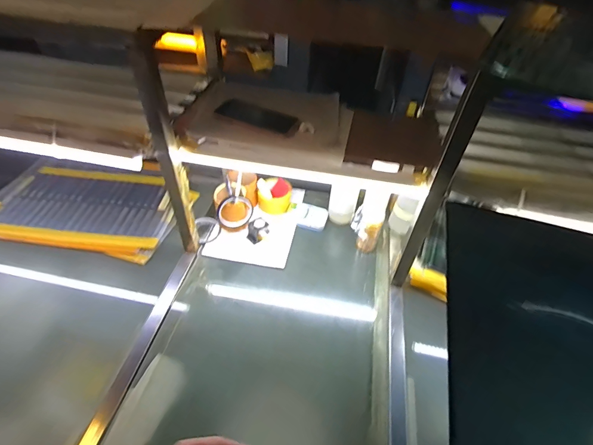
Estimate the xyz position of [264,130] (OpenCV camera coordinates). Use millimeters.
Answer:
(-68, -195, 711)

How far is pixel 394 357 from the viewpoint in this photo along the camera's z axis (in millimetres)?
689

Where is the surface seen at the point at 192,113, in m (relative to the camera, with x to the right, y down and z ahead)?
(-0.217, -0.227, 0.700)

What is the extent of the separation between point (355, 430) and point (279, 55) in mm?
1569

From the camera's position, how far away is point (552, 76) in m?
1.654

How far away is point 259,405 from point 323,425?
4.83 inches

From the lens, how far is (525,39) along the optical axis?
64.03 inches

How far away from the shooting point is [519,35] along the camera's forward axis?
163.1 cm

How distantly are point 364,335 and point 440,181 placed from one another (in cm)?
36.0

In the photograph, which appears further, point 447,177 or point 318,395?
point 318,395

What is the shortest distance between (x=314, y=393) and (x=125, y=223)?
66.6 cm

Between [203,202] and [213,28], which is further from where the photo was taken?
[203,202]

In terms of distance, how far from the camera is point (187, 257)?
0.831m

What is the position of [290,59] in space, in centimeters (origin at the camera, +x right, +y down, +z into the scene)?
(-2.7, -77.7, 159.7)

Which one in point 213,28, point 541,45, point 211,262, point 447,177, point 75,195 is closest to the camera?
point 447,177

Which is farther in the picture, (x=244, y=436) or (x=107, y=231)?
(x=107, y=231)

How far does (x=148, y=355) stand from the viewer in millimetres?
668

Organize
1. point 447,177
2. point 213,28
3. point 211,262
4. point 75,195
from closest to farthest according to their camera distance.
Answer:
point 447,177
point 213,28
point 211,262
point 75,195

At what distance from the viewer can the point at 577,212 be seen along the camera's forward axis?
1.895ft

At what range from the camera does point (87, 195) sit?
100.7 centimetres

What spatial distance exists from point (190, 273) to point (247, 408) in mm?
347

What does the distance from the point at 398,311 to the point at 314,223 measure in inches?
12.32

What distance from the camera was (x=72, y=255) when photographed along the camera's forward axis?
1.480 m
